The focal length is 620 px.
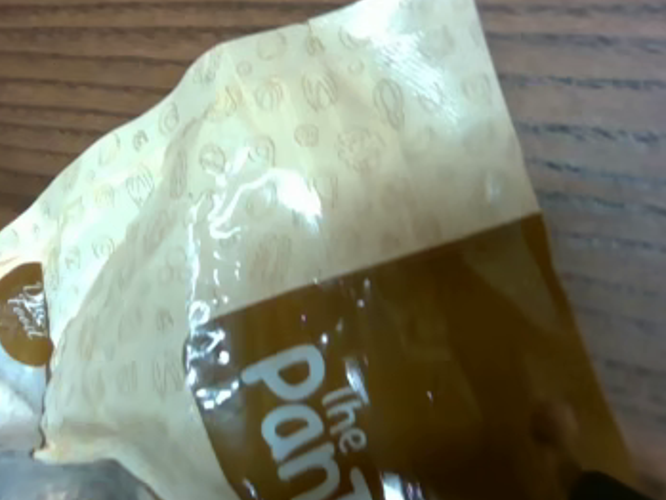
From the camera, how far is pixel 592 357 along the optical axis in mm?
136

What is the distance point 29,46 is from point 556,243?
0.15m

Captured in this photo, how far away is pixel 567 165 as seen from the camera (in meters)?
0.14

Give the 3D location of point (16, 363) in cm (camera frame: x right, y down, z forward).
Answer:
(-7.8, 2.8, 14.4)

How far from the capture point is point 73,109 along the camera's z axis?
171 millimetres

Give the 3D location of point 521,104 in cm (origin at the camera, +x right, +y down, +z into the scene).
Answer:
(4.1, -3.2, 14.2)

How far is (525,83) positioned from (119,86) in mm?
104

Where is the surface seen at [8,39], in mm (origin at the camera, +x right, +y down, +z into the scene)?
(-97, -63, 177)

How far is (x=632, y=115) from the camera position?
137mm

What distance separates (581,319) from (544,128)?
4.2 centimetres

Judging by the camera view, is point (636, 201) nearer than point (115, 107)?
Yes

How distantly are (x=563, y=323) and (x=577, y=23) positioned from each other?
64mm

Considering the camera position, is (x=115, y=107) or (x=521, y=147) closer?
(x=521, y=147)

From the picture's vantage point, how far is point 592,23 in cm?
13.9

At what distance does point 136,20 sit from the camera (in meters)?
0.17

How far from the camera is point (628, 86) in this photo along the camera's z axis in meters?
0.14

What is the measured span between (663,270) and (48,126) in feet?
0.52

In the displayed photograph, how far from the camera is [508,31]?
0.470 feet

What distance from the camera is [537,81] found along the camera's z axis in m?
0.14

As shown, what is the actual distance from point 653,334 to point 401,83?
7.4 cm
